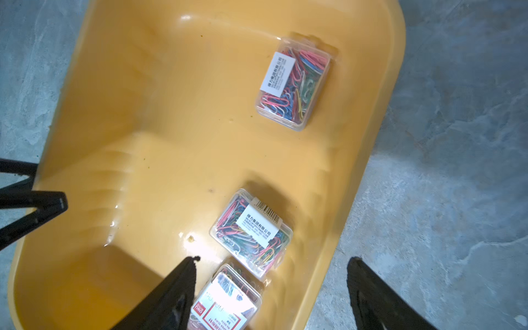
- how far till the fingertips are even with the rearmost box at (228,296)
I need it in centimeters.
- 4.7 centimeters.
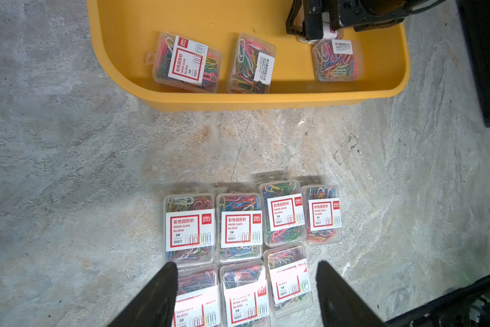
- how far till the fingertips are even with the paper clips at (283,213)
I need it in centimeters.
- 11.3 centimeters.
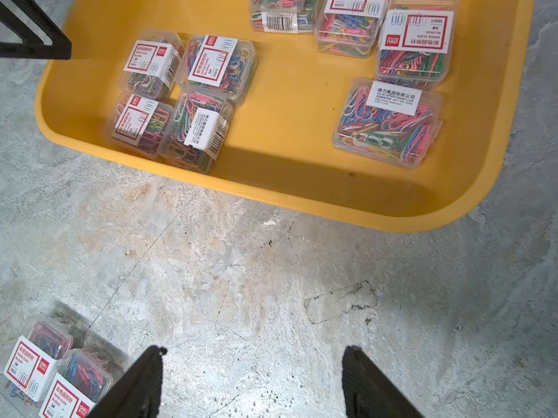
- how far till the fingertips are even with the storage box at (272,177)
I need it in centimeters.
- 16.8 centimeters.
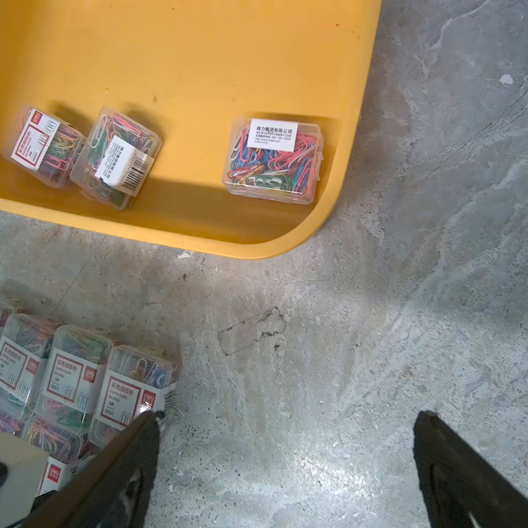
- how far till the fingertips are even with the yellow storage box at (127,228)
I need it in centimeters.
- 10.7 centimeters.
